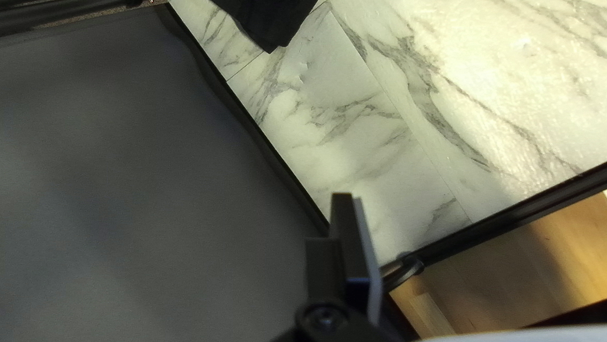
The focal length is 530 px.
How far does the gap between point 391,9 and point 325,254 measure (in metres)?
0.507

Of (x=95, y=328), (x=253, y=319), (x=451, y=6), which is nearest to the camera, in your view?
(x=95, y=328)

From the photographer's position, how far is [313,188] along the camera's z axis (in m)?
0.696

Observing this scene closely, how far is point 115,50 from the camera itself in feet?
1.943

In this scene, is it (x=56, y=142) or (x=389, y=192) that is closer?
(x=56, y=142)

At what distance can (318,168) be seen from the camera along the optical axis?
26.92 inches

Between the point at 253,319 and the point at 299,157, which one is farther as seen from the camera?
the point at 299,157

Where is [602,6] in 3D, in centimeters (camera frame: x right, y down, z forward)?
(28.0, -15.3, 53.6)

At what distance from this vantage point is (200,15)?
657 mm

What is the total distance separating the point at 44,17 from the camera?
1.742ft

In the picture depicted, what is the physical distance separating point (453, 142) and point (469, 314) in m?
0.238

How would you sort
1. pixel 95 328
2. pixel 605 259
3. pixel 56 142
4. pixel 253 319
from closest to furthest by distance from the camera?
pixel 95 328, pixel 56 142, pixel 253 319, pixel 605 259

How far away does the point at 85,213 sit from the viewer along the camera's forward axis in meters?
0.460

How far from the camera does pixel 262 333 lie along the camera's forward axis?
534 millimetres

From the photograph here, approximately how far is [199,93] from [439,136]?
285mm

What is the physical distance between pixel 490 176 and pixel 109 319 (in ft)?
1.419

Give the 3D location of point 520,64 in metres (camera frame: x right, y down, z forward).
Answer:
(0.221, -0.107, 0.575)

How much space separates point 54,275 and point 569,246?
548 mm

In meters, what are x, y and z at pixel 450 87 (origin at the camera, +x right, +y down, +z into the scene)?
(0.158, -0.088, 0.603)

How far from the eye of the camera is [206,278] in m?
0.520

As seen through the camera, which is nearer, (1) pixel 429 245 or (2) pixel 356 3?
(2) pixel 356 3

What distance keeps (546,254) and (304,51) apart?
37.0cm

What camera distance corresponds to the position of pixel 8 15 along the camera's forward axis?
1.642ft
